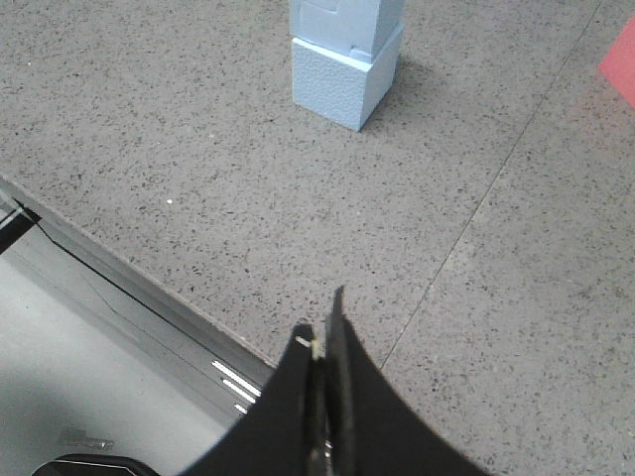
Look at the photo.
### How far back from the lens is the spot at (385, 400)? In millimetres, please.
80 millimetres

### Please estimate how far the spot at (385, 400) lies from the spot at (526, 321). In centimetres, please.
25.4 centimetres

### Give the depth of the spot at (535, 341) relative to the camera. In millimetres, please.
297 millimetres

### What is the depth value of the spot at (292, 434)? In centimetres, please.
7.1 centimetres

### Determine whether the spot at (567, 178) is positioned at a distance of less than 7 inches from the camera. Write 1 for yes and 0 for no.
0

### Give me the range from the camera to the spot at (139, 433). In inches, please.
39.4 inches

